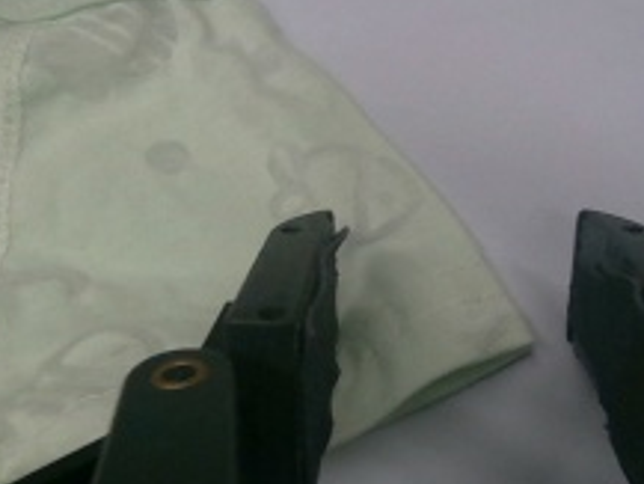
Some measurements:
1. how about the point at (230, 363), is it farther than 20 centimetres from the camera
No
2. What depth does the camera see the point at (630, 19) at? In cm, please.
That's 13.6 centimetres.
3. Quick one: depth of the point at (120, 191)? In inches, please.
5.4 inches or so.
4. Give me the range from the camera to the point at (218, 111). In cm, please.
Its depth is about 14.1 centimetres.
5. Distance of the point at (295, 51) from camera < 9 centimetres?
No
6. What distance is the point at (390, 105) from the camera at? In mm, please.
Depth: 130 millimetres.
